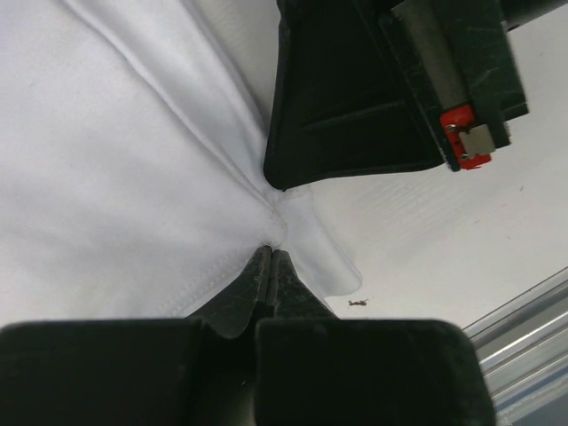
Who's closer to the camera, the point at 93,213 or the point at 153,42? That would be the point at 153,42.
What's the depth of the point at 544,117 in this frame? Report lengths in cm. Estimated at 18.0 cm.
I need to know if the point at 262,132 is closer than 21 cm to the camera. yep
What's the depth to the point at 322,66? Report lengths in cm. It's roughly 10.5 cm from the lens.
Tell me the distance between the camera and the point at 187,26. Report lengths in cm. Around 13.4 cm.
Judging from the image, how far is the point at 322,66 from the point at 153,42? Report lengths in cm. Looks like 7.4 cm.
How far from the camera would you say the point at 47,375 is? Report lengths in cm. I'd say 3.1 cm.
